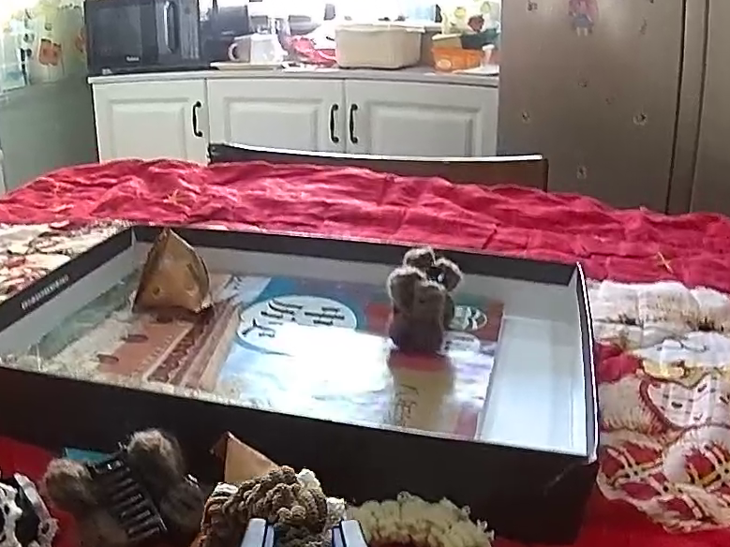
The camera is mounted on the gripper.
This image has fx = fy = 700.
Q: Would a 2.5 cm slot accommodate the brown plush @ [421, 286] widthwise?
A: no
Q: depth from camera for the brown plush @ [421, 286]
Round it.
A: 36 cm
